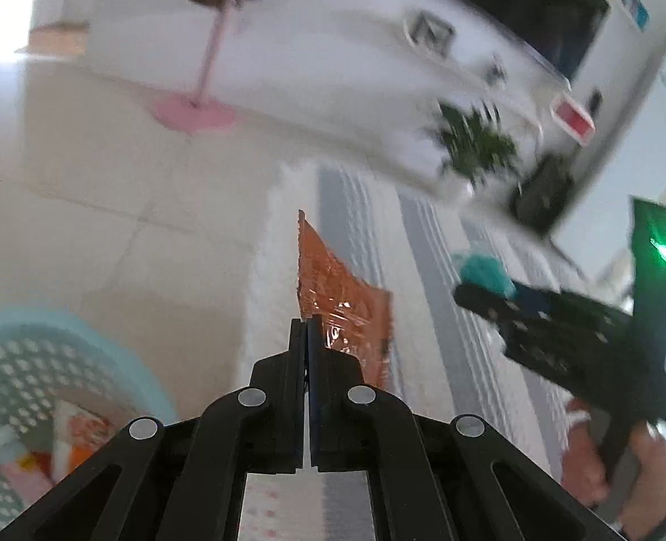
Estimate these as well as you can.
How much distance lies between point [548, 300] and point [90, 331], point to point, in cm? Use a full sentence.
The direct distance between point [548, 300] and point [90, 331] works out to 37.7cm.
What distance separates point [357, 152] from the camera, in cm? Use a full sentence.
The distance between the camera and point [357, 152] comes out to 162.3cm.
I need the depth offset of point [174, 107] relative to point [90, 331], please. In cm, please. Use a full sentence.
Taking point [90, 331] as the reference, point [174, 107] is farther away by 94.8cm.
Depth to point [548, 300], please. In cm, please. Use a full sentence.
Along the camera's viewing axis, point [548, 300] is 24.0cm out.
